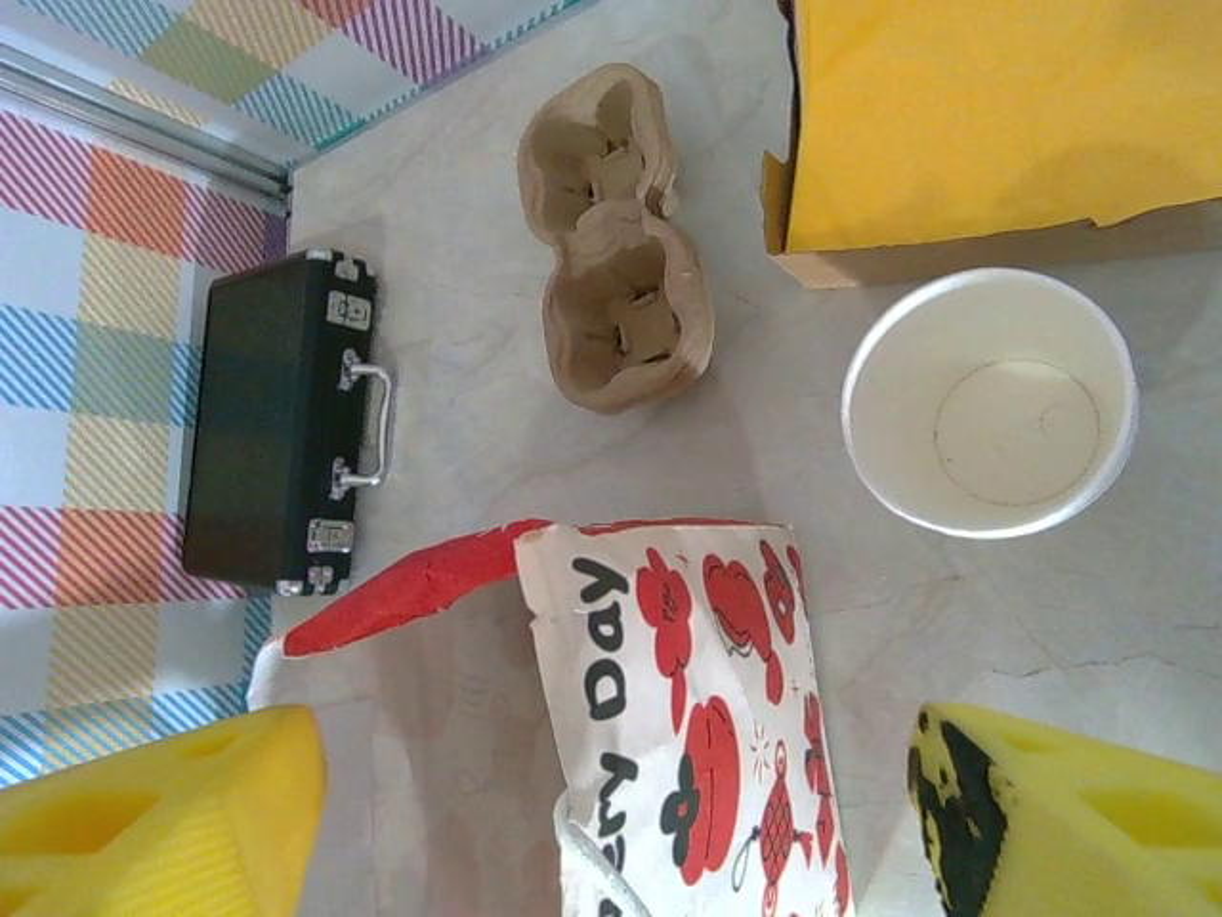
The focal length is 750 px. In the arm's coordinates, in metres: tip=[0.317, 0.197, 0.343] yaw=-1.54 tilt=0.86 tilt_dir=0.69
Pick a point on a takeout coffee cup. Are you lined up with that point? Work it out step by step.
Takeout coffee cup: pixel (990, 402)
Where the gripper would land if lowered straight down: (1011, 631)
Gap right in the image ~ 0.009 m, ignoring height (the point only appears left of the landing spot because of the viewpoint)
Gap up in the image ~ 0.098 m
Image right, in the arm's axes = (cos(yaw), sin(yaw)) = (cos(-1.54), sin(-1.54)) = (0.031, -1.000)
Image up, in the arm's axes = (-sin(yaw), cos(yaw)) = (1.000, 0.031)
Move = gap right * image right + gap up * image up = 0.009 * (0.031, -1.000) + 0.098 * (1.000, 0.031) = (0.098, -0.006) m
Goal = tip + move = (0.317, 0.197) + (0.098, -0.006) = (0.415, 0.191) m
Distance to move = sqrt(0.098**2 + (-0.006)**2) = 0.098 m
Lined up (within 0.02 m)? 0.098 >= 0.02, so no
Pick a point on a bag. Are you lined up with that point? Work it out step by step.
Bag: pixel (684, 801)
Where the gripper would land if lowered straight down: (1011, 631)
Gap right in the image ~ -0.060 m
Gap up in the image ~ -0.040 m
Image right, in the arm's axes = (cos(yaw), sin(yaw)) = (cos(-1.54), sin(-1.54)) = (0.031, -1.000)
Image up, in the arm's axes = (-sin(yaw), cos(yaw)) = (1.000, 0.031)
Move = gap right * image right + gap up * image up = -0.060 * (0.031, -1.000) + (-0.040) * (1.000, 0.031) = (-0.042, 0.059) m
Goal = tip + move = (0.317, 0.197) + (-0.042, 0.059) = (0.275, 0.256) m
Distance to move = sqrt((-0.042)**2 + 0.059**2) = 0.072 m
Lined up (within 0.02 m)? 0.072 >= 0.02, so no
